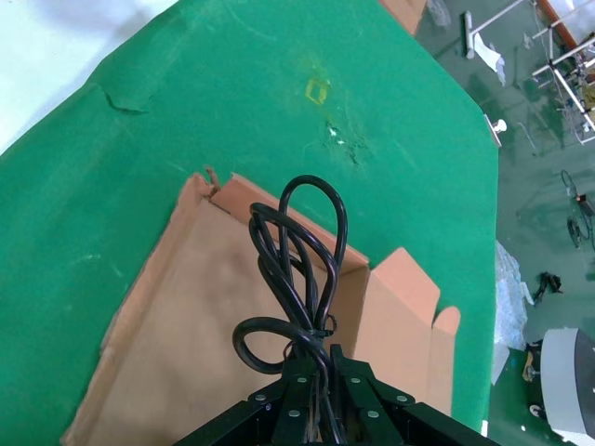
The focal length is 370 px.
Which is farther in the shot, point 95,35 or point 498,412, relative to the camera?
point 498,412

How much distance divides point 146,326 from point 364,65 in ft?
1.638

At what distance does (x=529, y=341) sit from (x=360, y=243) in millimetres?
2200

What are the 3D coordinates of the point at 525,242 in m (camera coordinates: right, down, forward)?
(1.569, 0.123, 2.505)

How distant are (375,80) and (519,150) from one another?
2862mm

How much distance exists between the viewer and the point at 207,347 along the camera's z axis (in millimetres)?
324

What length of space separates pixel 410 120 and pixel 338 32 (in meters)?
0.184

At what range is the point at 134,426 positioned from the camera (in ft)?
0.900

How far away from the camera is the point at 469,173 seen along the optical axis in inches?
26.74

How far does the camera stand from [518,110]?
310.9 centimetres

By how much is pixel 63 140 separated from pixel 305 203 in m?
0.249

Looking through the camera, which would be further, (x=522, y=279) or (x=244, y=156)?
(x=522, y=279)

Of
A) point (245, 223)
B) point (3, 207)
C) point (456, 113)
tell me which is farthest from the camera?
point (456, 113)

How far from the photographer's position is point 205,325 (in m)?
0.329

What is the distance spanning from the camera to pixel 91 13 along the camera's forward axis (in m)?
0.350

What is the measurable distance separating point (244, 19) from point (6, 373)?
437 millimetres

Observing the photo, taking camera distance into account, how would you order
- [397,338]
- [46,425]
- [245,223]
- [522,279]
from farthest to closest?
[522,279] → [397,338] → [245,223] → [46,425]

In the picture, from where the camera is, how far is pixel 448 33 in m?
2.719

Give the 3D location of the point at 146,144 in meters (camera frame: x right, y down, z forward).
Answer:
(-0.145, -0.076, 0.342)

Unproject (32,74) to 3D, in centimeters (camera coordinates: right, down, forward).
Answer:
(-22.8, -12.8, 30.6)

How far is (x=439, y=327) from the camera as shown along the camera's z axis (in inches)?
19.64

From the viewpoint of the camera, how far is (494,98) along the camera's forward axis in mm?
2879

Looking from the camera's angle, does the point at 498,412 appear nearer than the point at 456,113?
No
